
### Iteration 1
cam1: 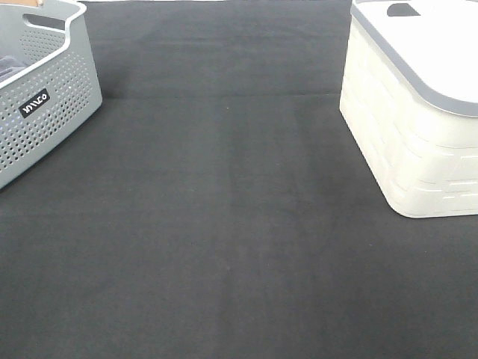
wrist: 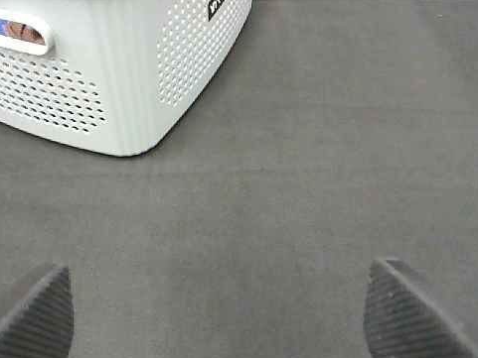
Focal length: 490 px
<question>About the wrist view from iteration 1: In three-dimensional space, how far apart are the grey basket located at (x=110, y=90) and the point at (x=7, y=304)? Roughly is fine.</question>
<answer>333 mm</answer>

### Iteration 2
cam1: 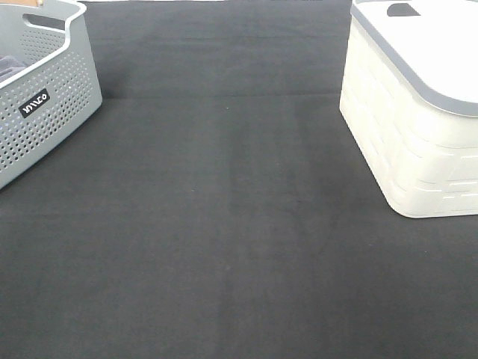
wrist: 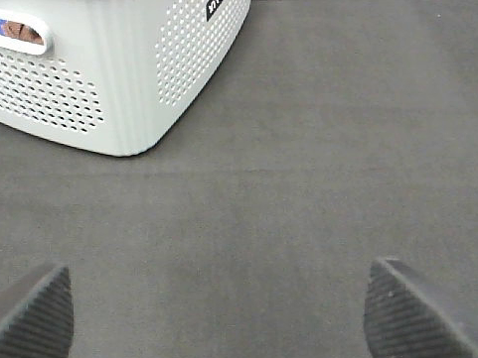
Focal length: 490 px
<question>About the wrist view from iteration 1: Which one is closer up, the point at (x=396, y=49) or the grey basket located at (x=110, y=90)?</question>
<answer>The grey basket located at (x=110, y=90)</answer>
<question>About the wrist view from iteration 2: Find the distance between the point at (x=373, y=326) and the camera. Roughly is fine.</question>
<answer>119 mm</answer>
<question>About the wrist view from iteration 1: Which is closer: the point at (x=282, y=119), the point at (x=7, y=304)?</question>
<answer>The point at (x=7, y=304)</answer>
